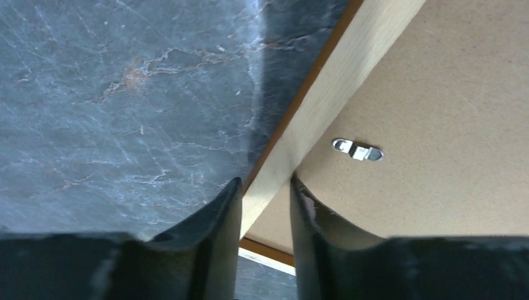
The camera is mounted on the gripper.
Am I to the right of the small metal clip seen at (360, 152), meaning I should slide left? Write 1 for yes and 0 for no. 0
